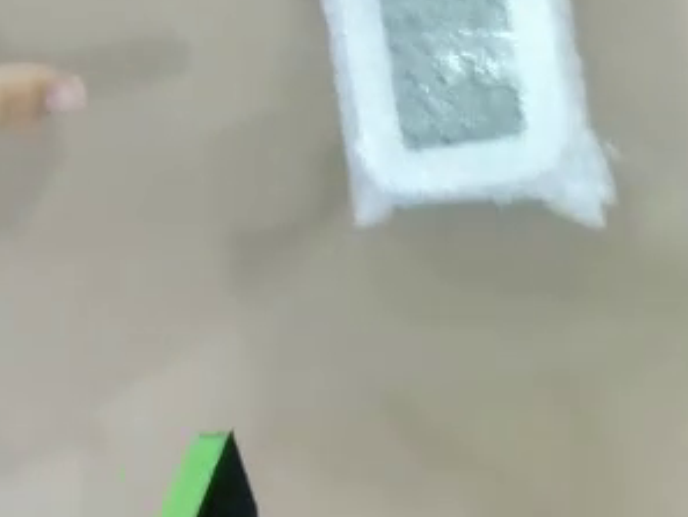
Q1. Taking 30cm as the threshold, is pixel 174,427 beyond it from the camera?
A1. Yep

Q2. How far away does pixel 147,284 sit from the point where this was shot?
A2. It's 36.1cm away.

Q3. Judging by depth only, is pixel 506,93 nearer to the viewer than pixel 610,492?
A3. Yep

